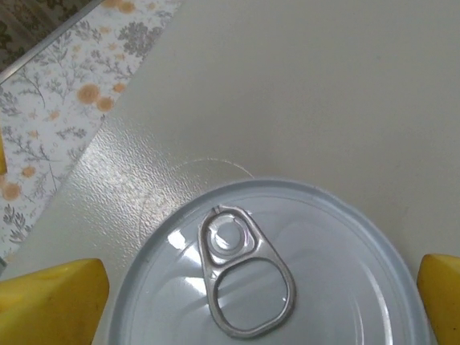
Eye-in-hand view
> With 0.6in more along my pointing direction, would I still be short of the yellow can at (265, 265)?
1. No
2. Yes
2
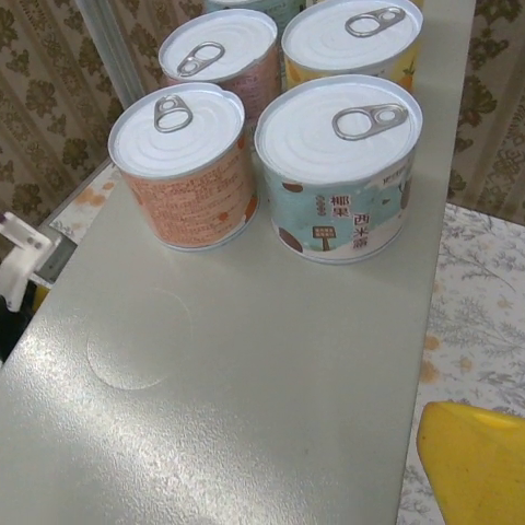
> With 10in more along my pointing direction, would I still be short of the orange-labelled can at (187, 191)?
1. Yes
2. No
2
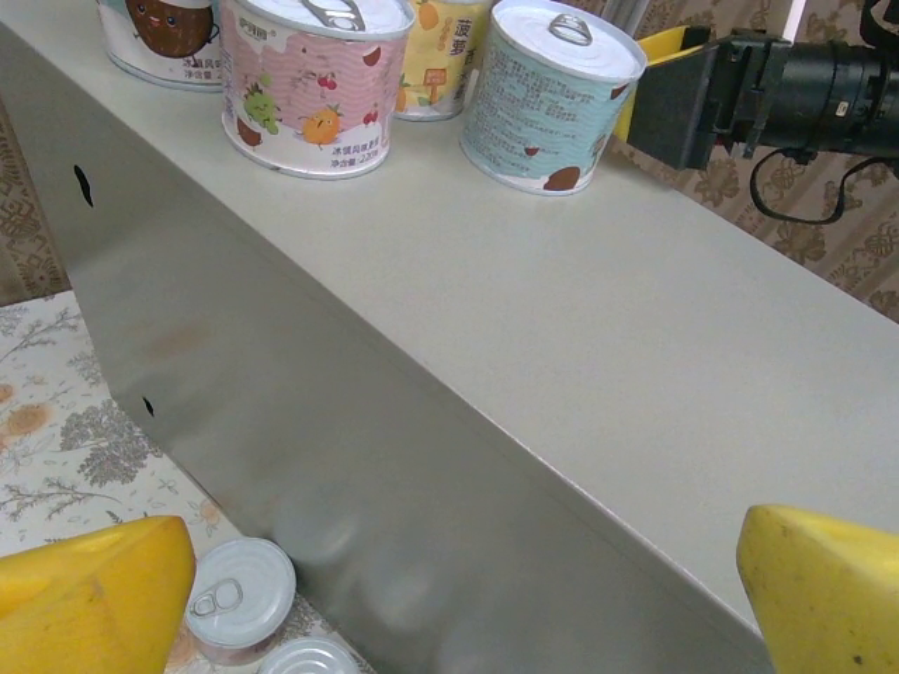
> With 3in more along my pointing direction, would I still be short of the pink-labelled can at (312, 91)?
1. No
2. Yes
2
